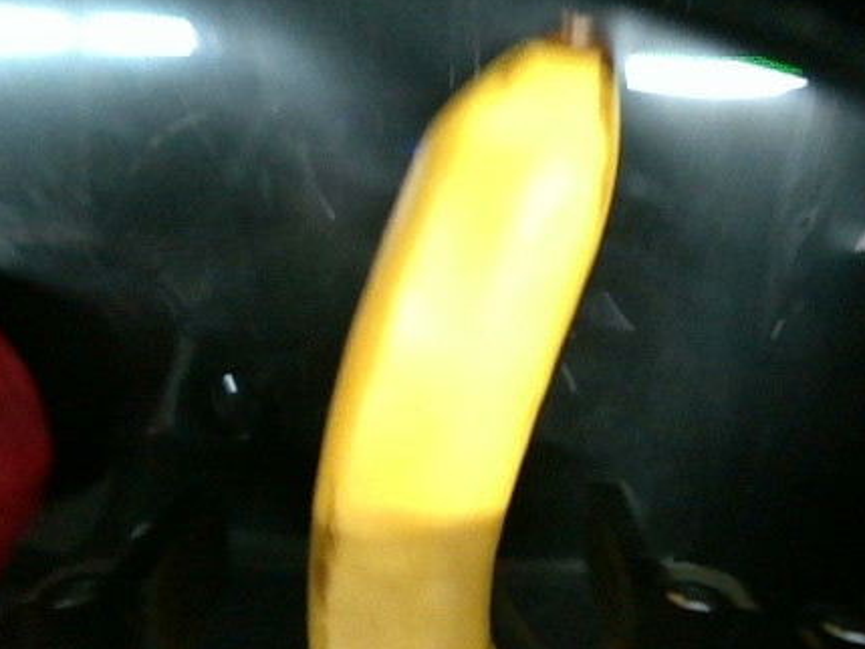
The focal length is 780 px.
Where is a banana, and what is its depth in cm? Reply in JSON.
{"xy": [458, 357], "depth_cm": 12.4}
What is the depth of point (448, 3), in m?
0.155
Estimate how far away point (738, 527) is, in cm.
17.4
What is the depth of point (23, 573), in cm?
17.4
